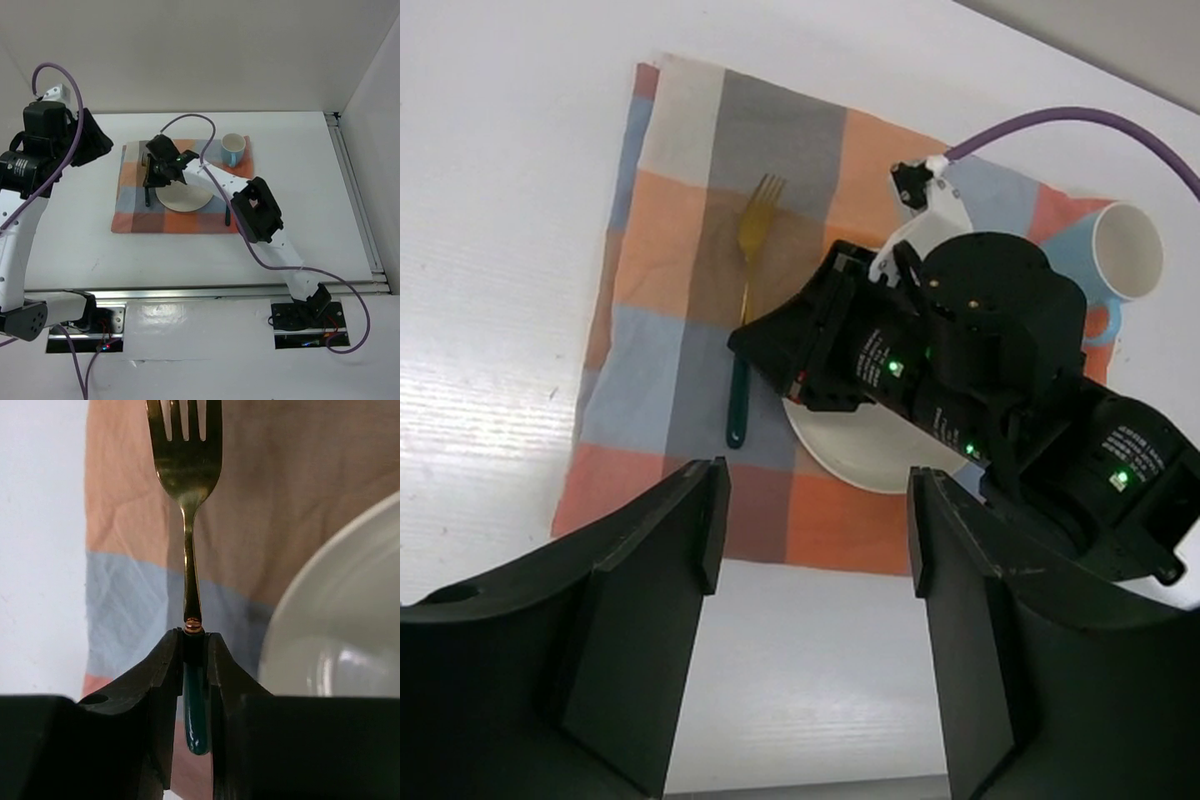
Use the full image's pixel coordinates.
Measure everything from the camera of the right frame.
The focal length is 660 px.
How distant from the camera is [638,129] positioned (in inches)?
19.29

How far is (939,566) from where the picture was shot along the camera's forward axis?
4.47 inches

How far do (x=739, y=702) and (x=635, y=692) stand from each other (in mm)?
431

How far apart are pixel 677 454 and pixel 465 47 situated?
1.027 ft

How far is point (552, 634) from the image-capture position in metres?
0.071

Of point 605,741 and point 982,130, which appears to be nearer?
point 605,741

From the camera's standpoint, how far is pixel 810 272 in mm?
524

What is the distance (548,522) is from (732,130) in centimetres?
31.9

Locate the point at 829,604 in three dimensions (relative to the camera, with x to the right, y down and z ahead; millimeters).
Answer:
(24, 162, 517)

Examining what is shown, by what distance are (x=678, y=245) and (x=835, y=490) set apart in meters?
0.222

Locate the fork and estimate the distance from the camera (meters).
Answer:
[744, 284], 0.504 meters

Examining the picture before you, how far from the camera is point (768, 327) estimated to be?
17.17 inches

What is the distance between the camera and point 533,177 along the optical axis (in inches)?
18.38

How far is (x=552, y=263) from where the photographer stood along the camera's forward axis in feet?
1.533

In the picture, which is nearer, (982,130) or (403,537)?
(403,537)

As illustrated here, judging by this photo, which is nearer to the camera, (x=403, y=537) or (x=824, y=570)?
(x=403, y=537)

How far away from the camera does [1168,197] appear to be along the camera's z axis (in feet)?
2.237

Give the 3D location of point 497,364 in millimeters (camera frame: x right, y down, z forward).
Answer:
(-203, -24, 451)
